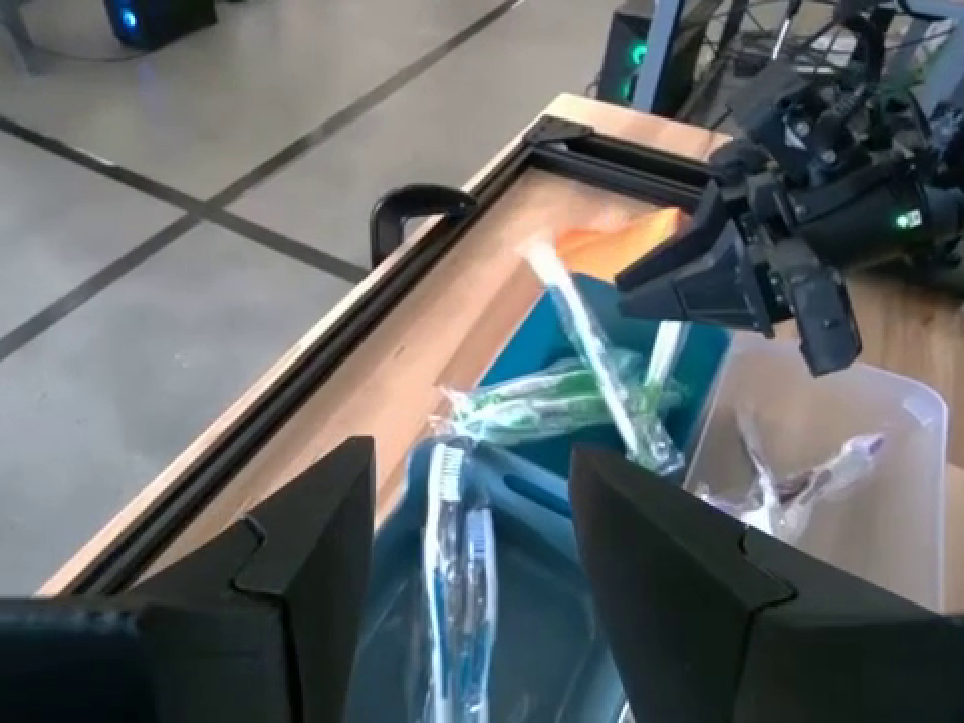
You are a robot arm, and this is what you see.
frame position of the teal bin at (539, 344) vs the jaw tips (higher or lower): Higher.
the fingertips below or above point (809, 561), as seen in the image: Above.
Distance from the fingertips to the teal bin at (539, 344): 37.7 cm.
